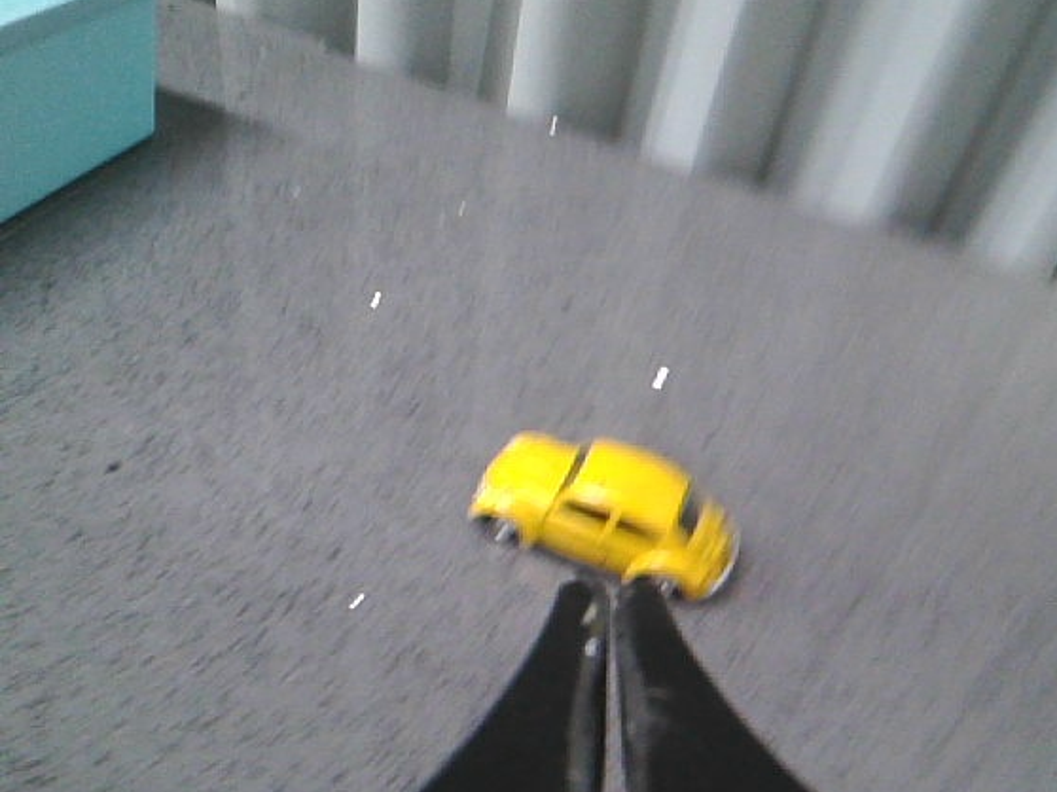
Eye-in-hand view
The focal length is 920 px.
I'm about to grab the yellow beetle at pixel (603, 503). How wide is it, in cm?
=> Roughly 5 cm.
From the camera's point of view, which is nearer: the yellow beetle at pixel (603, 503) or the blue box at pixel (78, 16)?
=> That would be the yellow beetle.
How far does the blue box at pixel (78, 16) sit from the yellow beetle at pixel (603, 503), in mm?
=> Roughly 362 mm in a straight line.
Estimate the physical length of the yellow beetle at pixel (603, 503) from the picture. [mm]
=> It comes to about 109 mm.
